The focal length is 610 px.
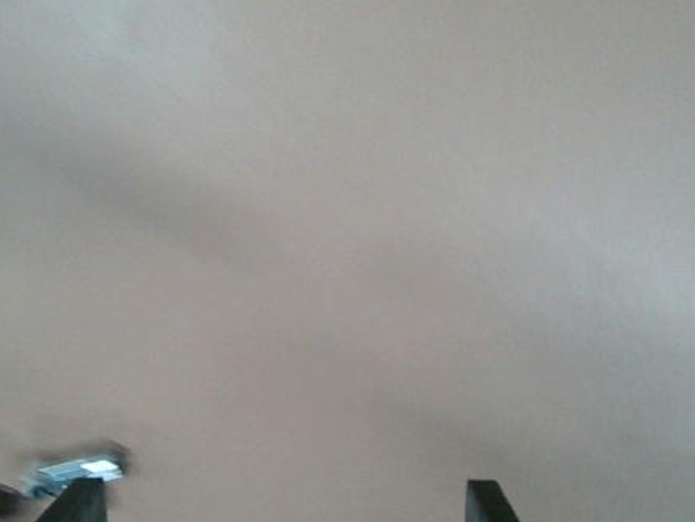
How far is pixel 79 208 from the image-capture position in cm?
34.8

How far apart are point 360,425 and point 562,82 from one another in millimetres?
228

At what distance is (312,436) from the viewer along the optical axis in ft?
1.223

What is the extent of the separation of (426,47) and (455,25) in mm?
18

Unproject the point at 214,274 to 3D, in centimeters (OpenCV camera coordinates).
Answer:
(-7.8, 0.8, 35.5)

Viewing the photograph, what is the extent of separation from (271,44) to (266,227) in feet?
0.327

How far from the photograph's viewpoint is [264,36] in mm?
332

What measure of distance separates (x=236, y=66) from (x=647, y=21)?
0.723 feet

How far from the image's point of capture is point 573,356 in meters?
0.364

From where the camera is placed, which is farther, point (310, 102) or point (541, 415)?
point (541, 415)

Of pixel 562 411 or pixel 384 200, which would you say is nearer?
pixel 384 200

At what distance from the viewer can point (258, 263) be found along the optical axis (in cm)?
35.4

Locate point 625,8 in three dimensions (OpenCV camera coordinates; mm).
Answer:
(146, -133, 331)

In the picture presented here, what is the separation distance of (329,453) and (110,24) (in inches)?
10.98

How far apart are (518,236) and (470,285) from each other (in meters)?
0.038

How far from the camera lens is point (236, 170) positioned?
0.345 metres

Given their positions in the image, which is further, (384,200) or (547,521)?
(547,521)

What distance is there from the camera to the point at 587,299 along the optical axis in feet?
1.174

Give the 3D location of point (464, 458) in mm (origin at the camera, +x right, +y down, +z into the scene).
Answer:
(72, 122, 375)

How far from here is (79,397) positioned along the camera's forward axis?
0.368 metres

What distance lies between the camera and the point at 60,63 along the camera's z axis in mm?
334
